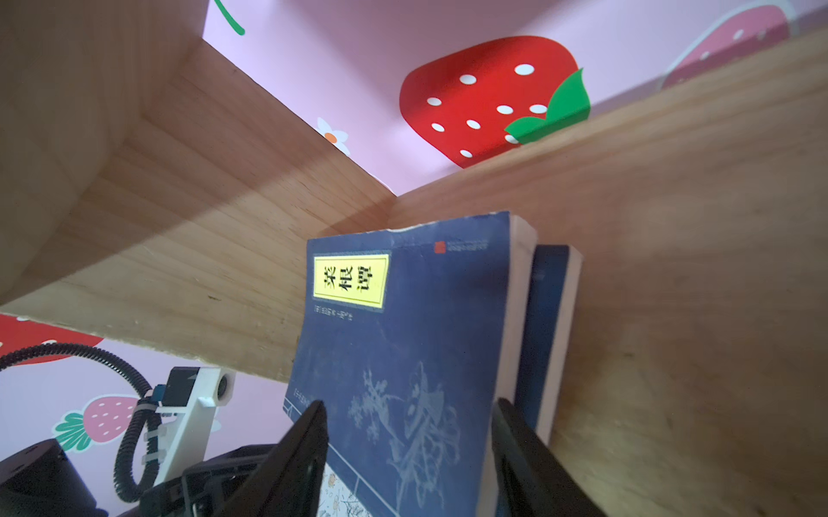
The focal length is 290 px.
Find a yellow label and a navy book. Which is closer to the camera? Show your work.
Yellow label: at (349, 277), depth ≈ 19.5 cm
Navy book: at (406, 359), depth ≈ 14.1 cm
Depths: 14.1 < 19.5
Closer to the camera: navy book
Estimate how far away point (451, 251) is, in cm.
13.6
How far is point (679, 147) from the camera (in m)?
0.14
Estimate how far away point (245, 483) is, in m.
0.06
